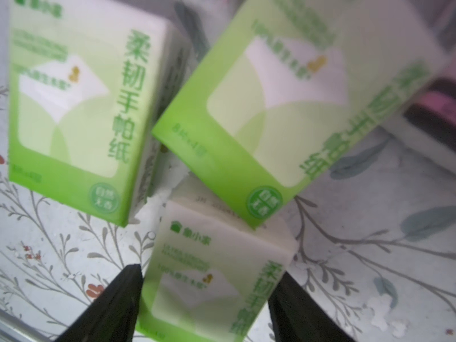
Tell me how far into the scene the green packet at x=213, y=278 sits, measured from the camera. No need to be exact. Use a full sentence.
From the viewpoint of this photo, the green packet is 0.08 m away.

